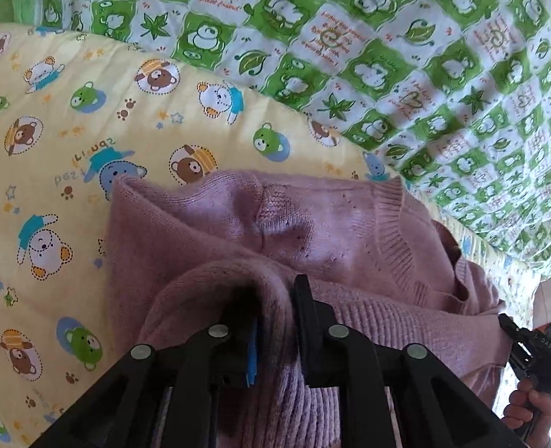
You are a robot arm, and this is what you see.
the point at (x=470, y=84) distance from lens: 5.9 in
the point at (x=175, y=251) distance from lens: 4.2 in
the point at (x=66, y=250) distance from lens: 4.2 in
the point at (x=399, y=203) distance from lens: 8.1 in
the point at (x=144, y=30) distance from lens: 5.7 in
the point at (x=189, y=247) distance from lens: 4.2 in
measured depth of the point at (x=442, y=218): 11.4 in
